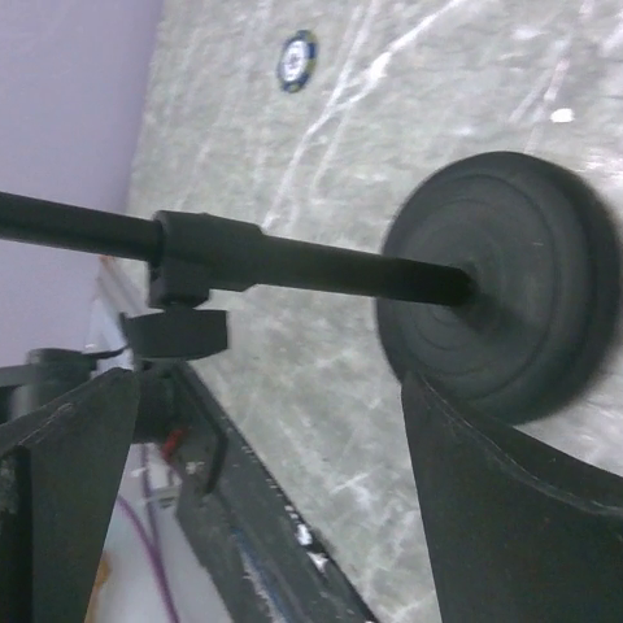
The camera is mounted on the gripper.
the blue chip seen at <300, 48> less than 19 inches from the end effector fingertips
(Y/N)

Y.

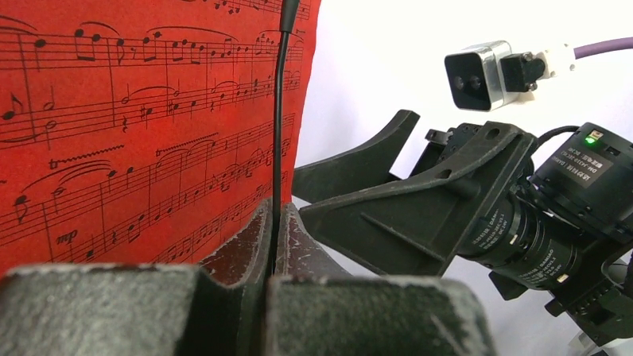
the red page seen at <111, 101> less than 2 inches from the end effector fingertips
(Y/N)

N.

